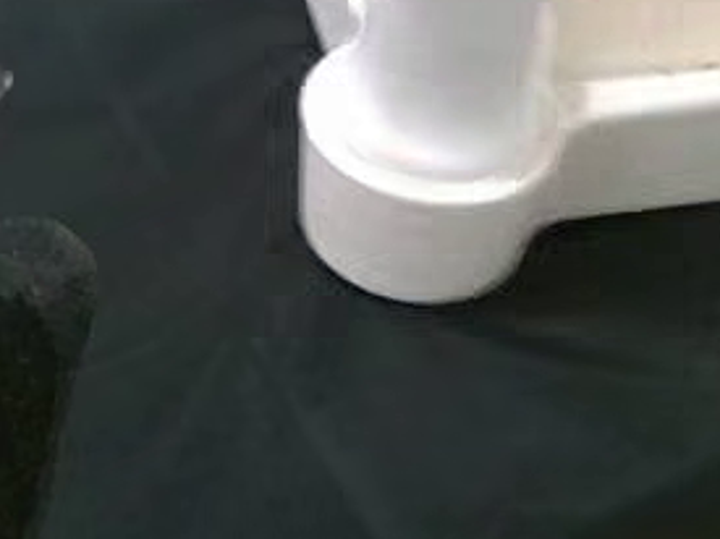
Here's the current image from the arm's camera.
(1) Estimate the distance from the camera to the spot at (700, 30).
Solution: 0.259 m
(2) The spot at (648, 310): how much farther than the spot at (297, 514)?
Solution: 0.041 m
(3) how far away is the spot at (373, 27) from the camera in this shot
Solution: 0.206 m
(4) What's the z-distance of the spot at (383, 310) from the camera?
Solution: 0.236 m
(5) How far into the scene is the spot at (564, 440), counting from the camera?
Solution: 0.220 m
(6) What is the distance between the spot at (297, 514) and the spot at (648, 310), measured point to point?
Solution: 0.094 m
